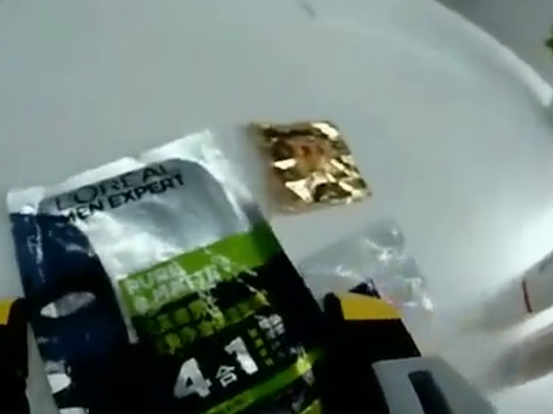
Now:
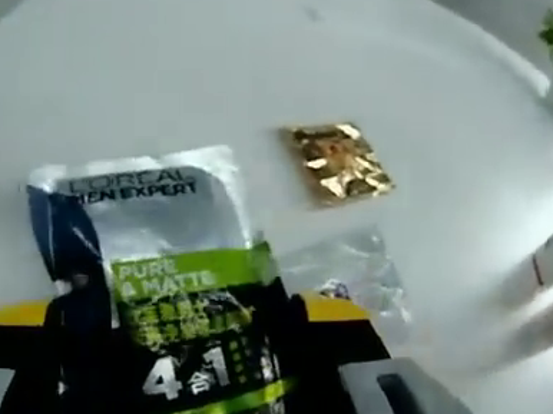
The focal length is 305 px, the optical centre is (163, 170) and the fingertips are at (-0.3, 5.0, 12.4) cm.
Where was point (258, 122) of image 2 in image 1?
[239, 117]
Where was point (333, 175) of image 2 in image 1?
[301, 178]
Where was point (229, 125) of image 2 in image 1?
[215, 118]
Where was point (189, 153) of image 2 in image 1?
[170, 146]
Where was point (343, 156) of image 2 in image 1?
[316, 158]
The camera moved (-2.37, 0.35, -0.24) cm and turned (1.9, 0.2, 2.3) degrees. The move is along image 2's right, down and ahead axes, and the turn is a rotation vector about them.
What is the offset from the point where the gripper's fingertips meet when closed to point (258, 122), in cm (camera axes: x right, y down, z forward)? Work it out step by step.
Match in image 1: (239, 117)
Lens distortion: too large to triangulate
Depth by eye: about 19.4 cm
Right of the camera: about 6.3 cm
Down from the camera: about -3.2 cm
From the fingertips = (right, down, depth) - fingertips = (6.3, -3.2, 19.4) - (-0.3, 5.0, 12.4) = (6.6, -8.2, 7.0) cm
Between the fingers? no
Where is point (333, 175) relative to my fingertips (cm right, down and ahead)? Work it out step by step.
Match in image 1: (301, 178)
Lens distortion: too large to triangulate
Depth by eye: about 16.2 cm
Right of the camera: about 10.1 cm
Down from the camera: about 0.3 cm
From the fingertips = (right, down, depth) - fingertips = (10.1, 0.3, 16.2) - (-0.3, 5.0, 12.4) = (10.4, -4.7, 3.8) cm
Between the fingers? no
